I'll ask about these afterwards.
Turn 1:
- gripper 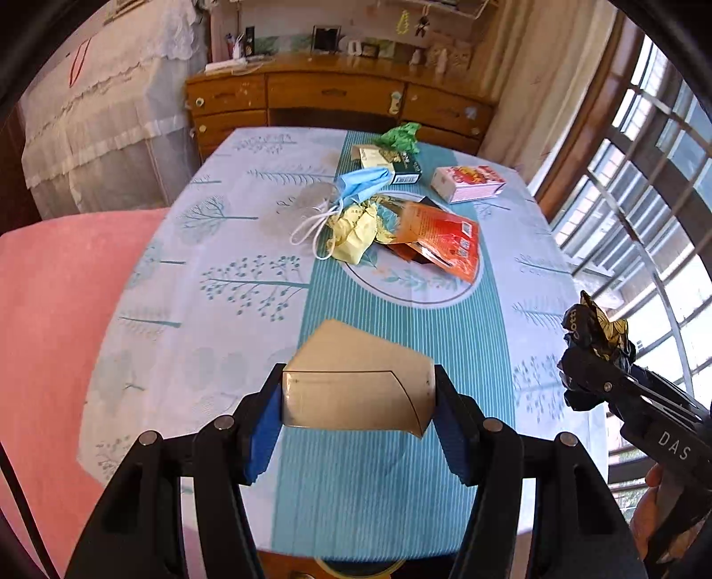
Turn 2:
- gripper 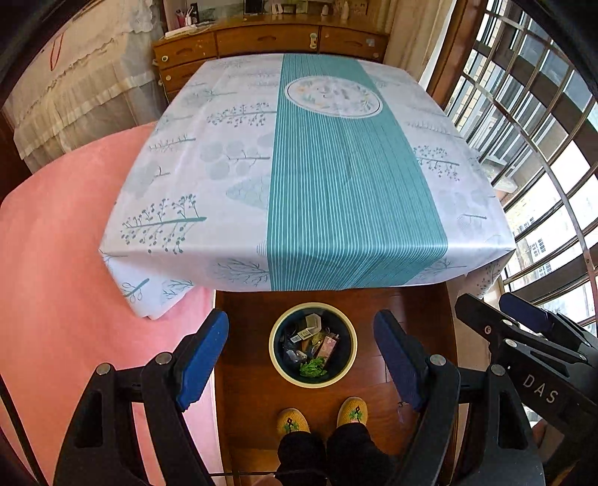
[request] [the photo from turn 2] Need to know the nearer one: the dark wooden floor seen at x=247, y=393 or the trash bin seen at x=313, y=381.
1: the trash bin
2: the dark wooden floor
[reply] 1
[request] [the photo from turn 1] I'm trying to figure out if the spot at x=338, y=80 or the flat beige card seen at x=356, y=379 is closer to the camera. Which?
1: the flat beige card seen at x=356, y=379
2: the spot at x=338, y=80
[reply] 1
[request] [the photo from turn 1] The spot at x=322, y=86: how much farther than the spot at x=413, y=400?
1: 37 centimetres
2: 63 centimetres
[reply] 2
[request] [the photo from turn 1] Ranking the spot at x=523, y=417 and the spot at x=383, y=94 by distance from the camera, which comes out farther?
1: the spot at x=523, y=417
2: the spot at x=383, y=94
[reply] 2
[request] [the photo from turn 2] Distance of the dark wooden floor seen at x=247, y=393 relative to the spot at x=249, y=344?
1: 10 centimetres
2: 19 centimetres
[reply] 2
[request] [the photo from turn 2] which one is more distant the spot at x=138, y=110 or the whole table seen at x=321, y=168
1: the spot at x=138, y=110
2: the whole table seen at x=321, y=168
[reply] 1
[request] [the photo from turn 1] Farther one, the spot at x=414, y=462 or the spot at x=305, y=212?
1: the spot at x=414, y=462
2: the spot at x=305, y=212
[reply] 2
